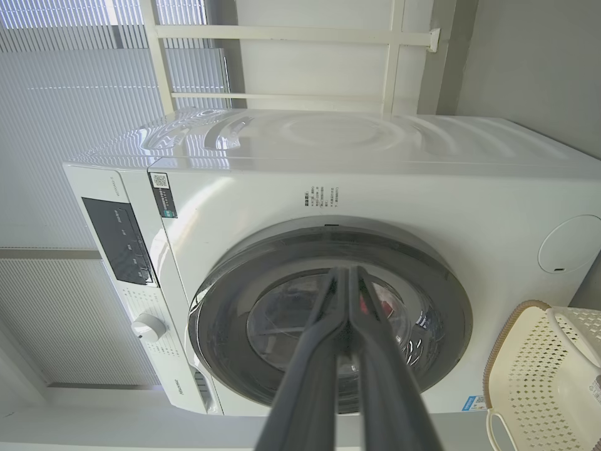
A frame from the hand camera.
Between the spot at pixel 143,32 and the spot at pixel 71,126, which is at greater depth?
Looking at the spot at pixel 143,32 and the spot at pixel 71,126, the one further back is the spot at pixel 71,126.

Please report how much more distance separates the camera from the spot at pixel 89,248 than from the spot at pixel 339,26.
The spot at pixel 89,248 sits deeper in the scene than the spot at pixel 339,26, by 448 millimetres.

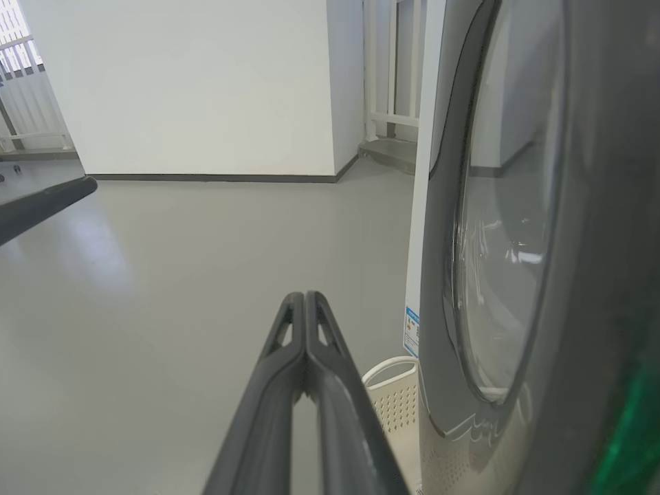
Between the spot at pixel 225,150 and the spot at pixel 256,322, which is at greater depth?
Looking at the spot at pixel 225,150 and the spot at pixel 256,322, the one further back is the spot at pixel 225,150.

Please report how much more distance separates the camera from the spot at pixel 251,158 than from the spot at pixel 73,333.
The spot at pixel 251,158 sits deeper in the scene than the spot at pixel 73,333, by 926 millimetres.

